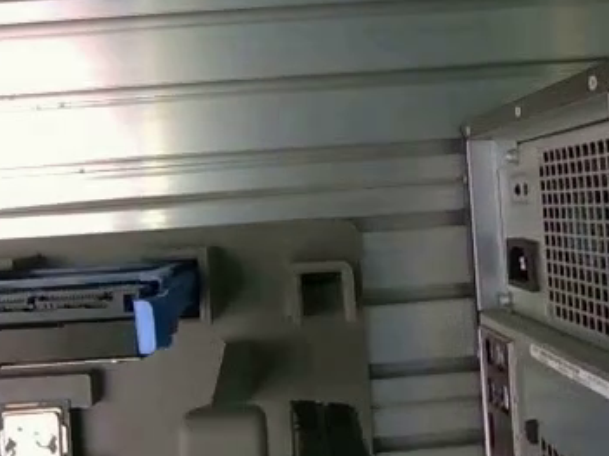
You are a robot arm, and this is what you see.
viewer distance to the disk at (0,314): 21.5 cm.
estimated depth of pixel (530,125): 30.0 cm.
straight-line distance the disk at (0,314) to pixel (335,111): 21.6 cm.
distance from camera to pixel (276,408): 37.1 cm.
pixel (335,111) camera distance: 37.5 cm.
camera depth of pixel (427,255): 38.0 cm.
